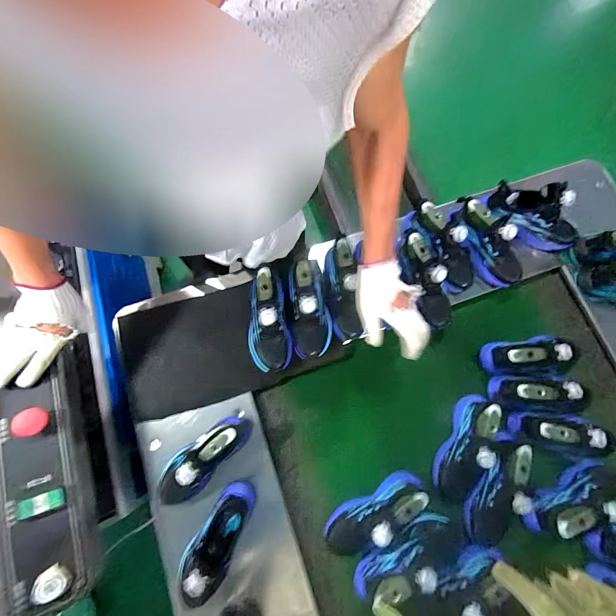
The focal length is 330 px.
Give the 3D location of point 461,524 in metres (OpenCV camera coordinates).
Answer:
(0.304, 0.428, 0.643)

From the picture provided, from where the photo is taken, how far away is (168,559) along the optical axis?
0.60 metres

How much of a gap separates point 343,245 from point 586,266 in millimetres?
557

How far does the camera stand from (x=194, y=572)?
1.667 ft

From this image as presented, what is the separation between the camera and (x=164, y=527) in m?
0.61

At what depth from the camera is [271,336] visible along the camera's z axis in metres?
0.66

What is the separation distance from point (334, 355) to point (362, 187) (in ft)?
1.19

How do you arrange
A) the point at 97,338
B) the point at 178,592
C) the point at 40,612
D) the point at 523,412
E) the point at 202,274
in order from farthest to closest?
the point at 202,274 > the point at 97,338 > the point at 523,412 > the point at 178,592 > the point at 40,612

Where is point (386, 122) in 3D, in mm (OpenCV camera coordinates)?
(102, -239, 420)

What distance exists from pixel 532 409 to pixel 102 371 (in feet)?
3.11

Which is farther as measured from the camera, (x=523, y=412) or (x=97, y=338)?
(x=97, y=338)

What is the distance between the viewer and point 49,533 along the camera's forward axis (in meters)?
0.50

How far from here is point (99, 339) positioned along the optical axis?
793 millimetres

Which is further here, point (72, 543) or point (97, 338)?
point (97, 338)

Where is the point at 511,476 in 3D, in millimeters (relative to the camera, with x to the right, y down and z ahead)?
(375, 311, 599)

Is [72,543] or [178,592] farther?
[178,592]

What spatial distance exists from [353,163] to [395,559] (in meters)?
0.69

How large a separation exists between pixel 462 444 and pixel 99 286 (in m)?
0.92

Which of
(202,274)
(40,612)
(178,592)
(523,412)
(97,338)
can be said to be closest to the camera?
(40,612)

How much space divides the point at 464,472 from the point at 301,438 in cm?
32.0

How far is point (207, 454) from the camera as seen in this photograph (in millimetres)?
569

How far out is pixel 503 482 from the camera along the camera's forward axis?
0.60 metres

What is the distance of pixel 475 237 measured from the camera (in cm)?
70.9
